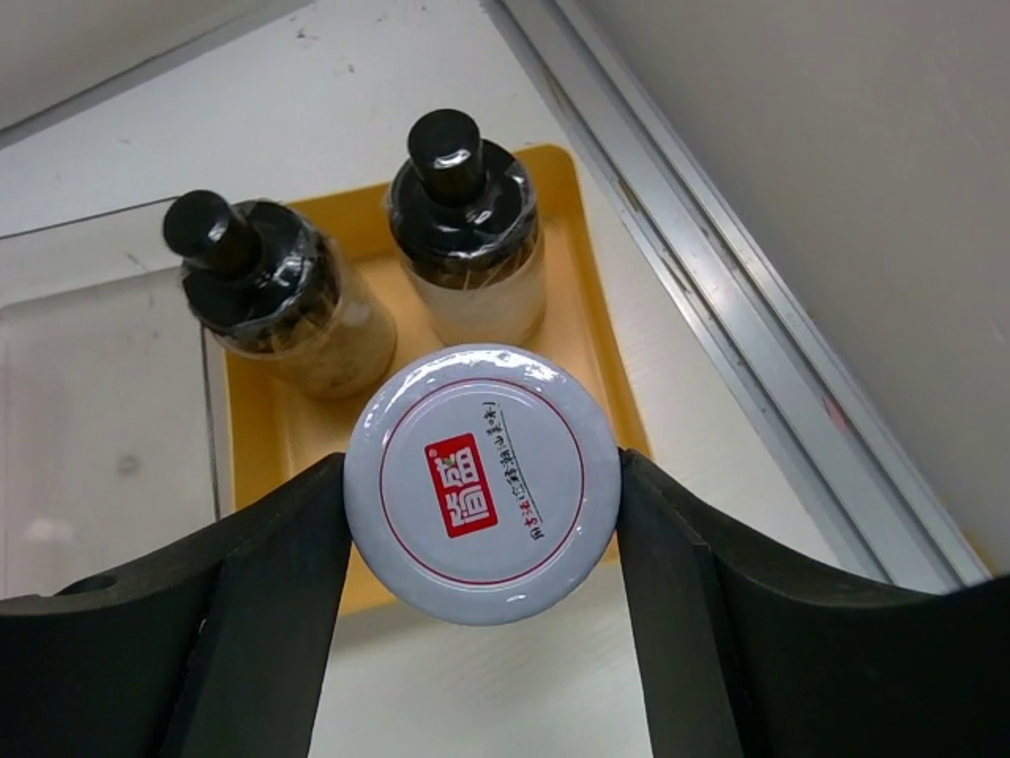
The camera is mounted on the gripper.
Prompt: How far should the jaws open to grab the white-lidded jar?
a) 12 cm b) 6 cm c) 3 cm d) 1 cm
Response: b

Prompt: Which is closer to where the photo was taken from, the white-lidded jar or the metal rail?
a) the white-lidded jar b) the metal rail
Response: a

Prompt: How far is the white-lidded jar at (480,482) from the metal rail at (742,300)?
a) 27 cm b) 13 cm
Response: a

